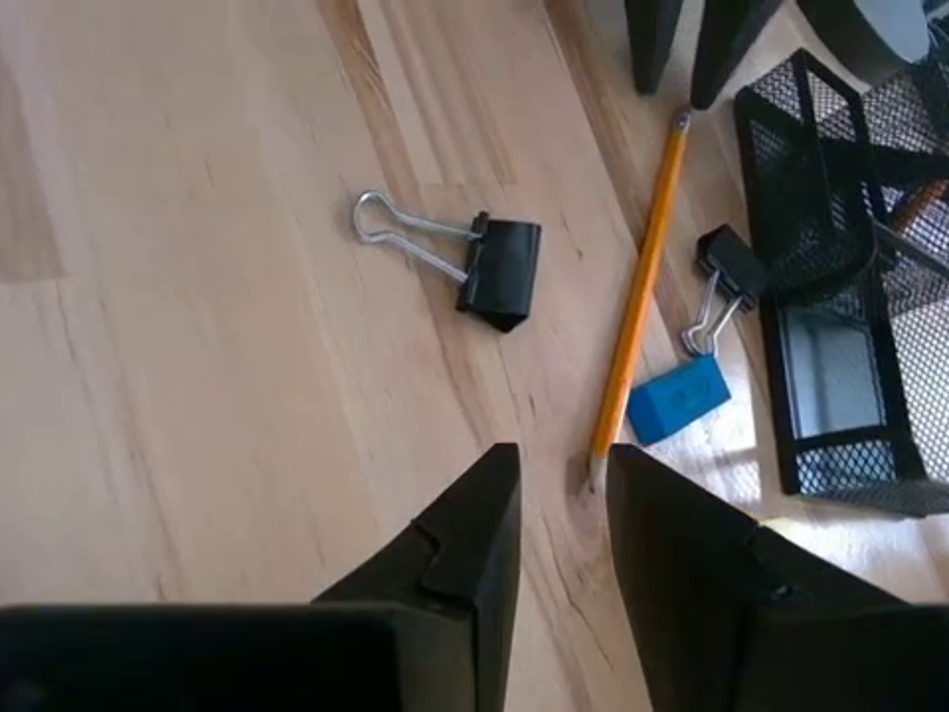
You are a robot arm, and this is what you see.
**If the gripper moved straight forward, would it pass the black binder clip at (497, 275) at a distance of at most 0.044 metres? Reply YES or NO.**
YES

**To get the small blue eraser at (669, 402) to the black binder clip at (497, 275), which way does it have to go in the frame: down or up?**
up

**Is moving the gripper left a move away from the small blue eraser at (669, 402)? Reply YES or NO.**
YES

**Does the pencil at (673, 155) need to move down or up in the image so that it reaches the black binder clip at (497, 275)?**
down

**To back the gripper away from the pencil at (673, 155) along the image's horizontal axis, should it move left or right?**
left

